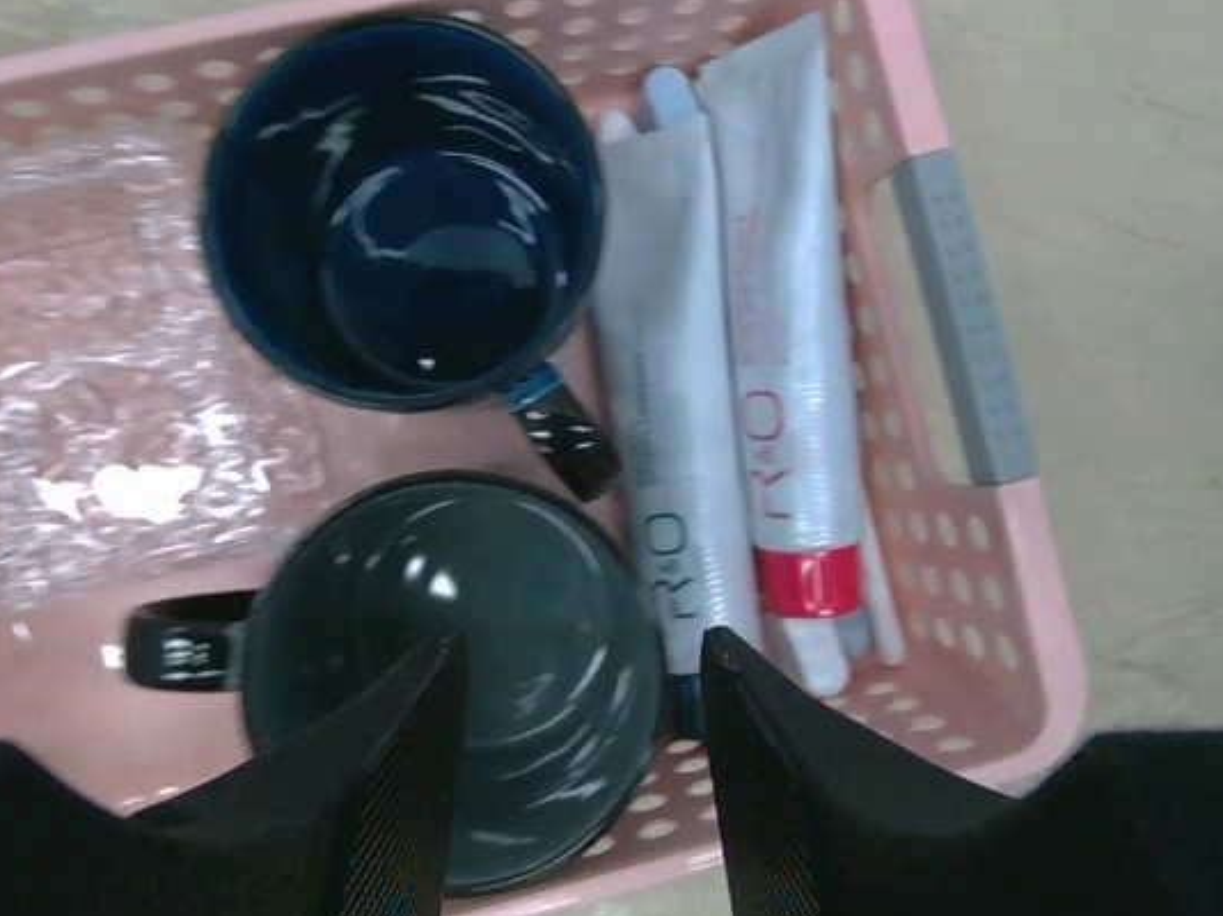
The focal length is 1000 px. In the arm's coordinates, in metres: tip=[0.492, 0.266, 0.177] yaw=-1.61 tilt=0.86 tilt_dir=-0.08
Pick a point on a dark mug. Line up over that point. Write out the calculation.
Dark mug: at (456, 553)
Spot straight below the gripper: (570, 601)
Offset right in the image ≈ -0.024 m
Offset up in the image ≈ 0.010 m
Image right, in the arm's axes = (cos(yaw), sin(yaw)) = (cos(-1.61), sin(-1.61)) = (-0.039, -0.999)
Image up, in the arm's axes = (-sin(yaw), cos(yaw)) = (0.999, -0.039)
Move = offset right × image right + offset up × image up = -0.024 × (-0.039, -0.999) + 0.010 × (0.999, -0.039) = (0.011, 0.024) m
Goal = tip + move = (0.492, 0.266) + (0.011, 0.024) = (0.503, 0.290) m
Distance to move = √(0.011² + 0.024²) = 0.026 m
Lined up before the move (within 0.02 m)? 0.026 ≥ 0.02, so no
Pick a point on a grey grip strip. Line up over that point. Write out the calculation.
Grey grip strip: at (928, 186)
Spot straight below the gripper: (570, 601)
Offset right in the image ≈ 0.083 m
Offset up in the image ≈ 0.093 m
Image right, in the arm's axes = (cos(yaw), sin(yaw)) = (cos(-1.61), sin(-1.61)) = (-0.039, -0.999)
Image up, in the arm's axes = (-sin(yaw), cos(yaw)) = (0.999, -0.039)
Move = offset right × image right + offset up × image up = 0.083 × (-0.039, -0.999) + 0.093 × (0.999, -0.039) = (0.090, -0.087) m
Goal = tip + move = (0.492, 0.266) + (0.090, -0.087) = (0.582, 0.179) m
Distance to move = √(0.090² + (-0.087)²) = 0.125 m
Lined up before the move (within 0.02 m)? 0.125 ≥ 0.02, so no
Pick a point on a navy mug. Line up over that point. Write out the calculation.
Navy mug: at (401, 172)
Spot straight below the gripper: (570, 601)
Offset right in the image ≈ -0.044 m
Offset up in the image ≈ 0.110 m
Image right, in the arm's axes = (cos(yaw), sin(yaw)) = (cos(-1.61), sin(-1.61)) = (-0.039, -0.999)
Image up, in the arm's axes = (-sin(yaw), cos(yaw)) = (0.999, -0.039)
Move = offset right × image right + offset up × image up = -0.044 × (-0.039, -0.999) + 0.110 × (0.999, -0.039) = (0.112, 0.040) m
Goal = tip + move = (0.492, 0.266) + (0.112, 0.040) = (0.604, 0.306) m
Distance to move = √(0.112² + 0.040²) = 0.119 m
Lined up before the move (within 0.02 m)? 0.119 ≥ 0.02, so no
